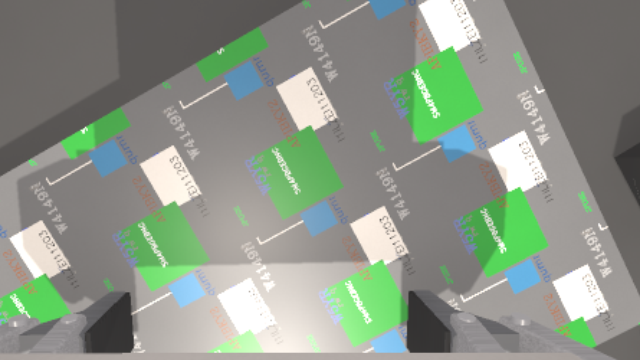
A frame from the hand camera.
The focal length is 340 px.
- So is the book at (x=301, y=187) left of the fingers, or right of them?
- right
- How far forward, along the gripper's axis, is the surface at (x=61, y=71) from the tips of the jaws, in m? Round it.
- Approx. 0.04 meters.
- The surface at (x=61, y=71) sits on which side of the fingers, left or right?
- The surface at (x=61, y=71)? left.
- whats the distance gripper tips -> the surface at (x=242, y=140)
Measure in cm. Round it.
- Approximately 7 centimeters.
